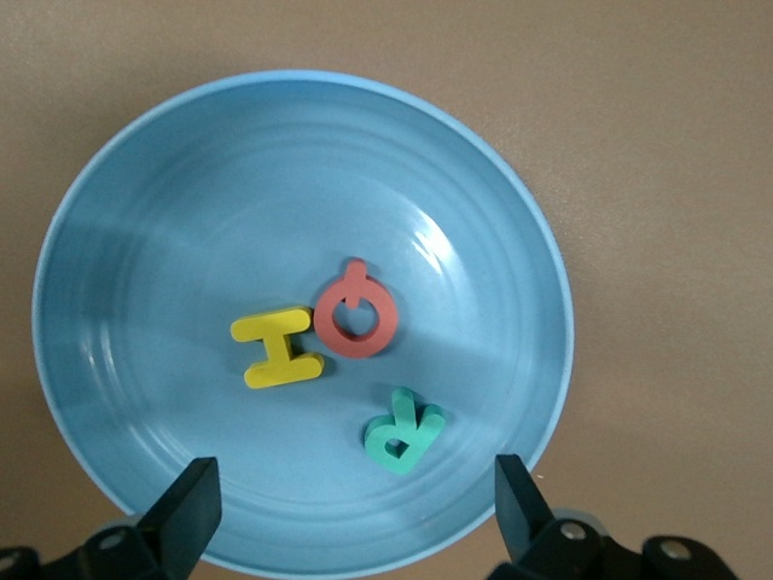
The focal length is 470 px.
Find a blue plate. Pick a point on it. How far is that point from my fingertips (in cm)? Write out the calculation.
Where the fingertips would meet: at (358, 462), depth ~ 16.4 cm
Blue plate: at (232, 202), depth ~ 17.8 cm
Ahead = object depth - fingertip depth = 17.8 - 16.4 = 1.4 cm
Right of the fingertips ~ -4.9 cm
Down from the fingertips ~ -9.4 cm
Distance = sqrt(ahead**2 + right**2 + down**2) = sqrt(1.4**2 + (-4.9)**2 + (-9.4)**2) = 10.7 cm
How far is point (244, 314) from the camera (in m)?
0.190
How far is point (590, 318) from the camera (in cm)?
19.8
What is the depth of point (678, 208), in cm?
18.9
